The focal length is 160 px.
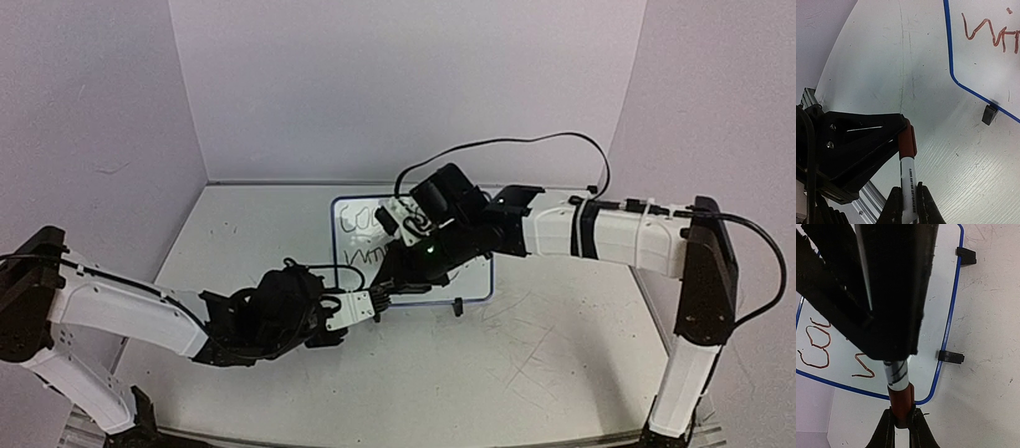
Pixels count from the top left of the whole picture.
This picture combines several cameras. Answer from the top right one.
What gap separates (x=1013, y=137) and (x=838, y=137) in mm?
219

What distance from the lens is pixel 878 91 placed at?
0.34 meters

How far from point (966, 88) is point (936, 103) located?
0.210 feet

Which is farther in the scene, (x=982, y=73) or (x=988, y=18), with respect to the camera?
(x=982, y=73)

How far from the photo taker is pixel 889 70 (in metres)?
0.33

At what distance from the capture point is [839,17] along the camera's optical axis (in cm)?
45.2

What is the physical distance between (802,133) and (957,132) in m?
0.21

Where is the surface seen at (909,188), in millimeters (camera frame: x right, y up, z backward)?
(1, -45, -87)

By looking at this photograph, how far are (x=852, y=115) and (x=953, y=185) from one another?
19.5cm

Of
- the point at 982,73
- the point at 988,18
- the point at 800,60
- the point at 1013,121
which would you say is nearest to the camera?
the point at 988,18

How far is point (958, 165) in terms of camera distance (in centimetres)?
23.5

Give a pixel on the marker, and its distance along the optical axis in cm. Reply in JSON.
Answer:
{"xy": [908, 180], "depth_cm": 9.5}

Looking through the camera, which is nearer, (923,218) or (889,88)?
(923,218)

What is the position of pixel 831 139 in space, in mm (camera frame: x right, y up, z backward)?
(-63, -22, -121)

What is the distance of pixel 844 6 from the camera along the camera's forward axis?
0.44 metres

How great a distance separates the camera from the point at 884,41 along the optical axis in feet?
1.13

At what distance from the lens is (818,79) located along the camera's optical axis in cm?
53.9

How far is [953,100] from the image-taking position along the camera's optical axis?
9.73 inches
